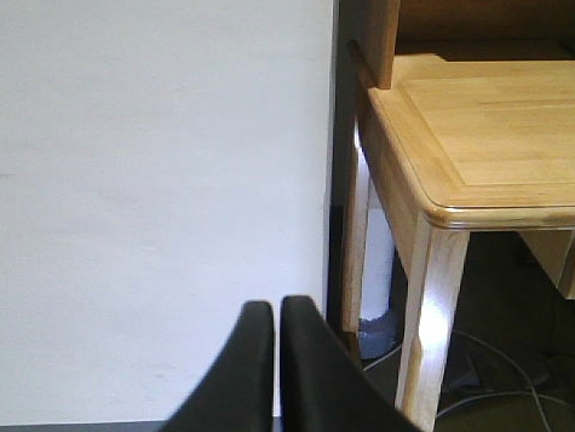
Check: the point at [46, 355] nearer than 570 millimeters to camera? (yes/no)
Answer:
No.
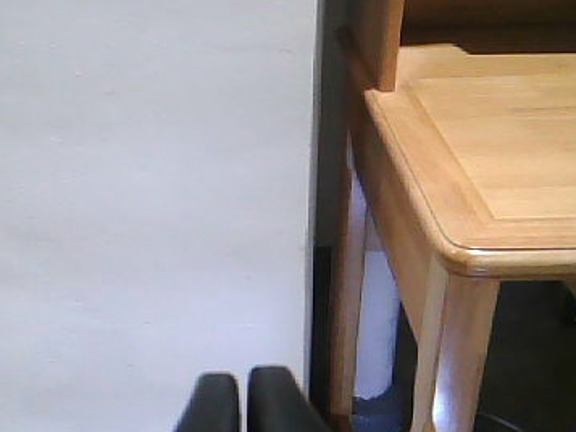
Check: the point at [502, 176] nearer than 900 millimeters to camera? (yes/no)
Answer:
Yes.
